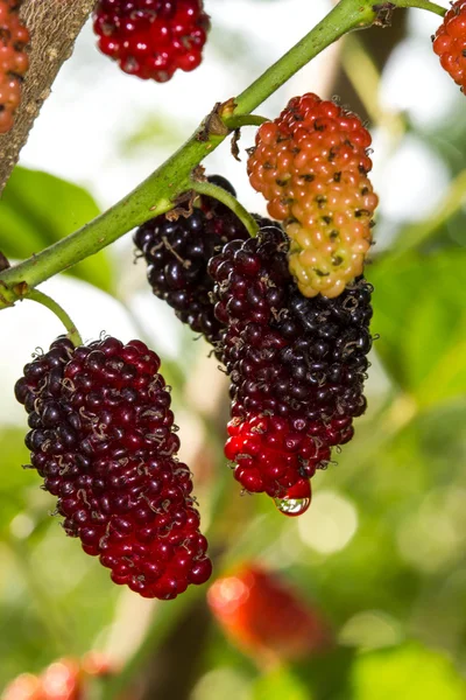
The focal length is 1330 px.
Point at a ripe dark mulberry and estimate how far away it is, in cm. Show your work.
Pixel: (288, 365)
Endpoints: (272, 223), (299, 496)
Apparent size = √((299 - 272)² + (496 - 223)²) = 274 px
True size ≈ 2.4 cm
Distance = focal length · true size / apparent size = 1330 · 2.4 / 274 = 11.6 cm
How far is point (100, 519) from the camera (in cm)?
11.6
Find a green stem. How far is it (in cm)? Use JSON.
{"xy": [227, 202], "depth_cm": 11.6}
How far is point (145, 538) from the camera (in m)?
0.119
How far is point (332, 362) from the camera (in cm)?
11.7
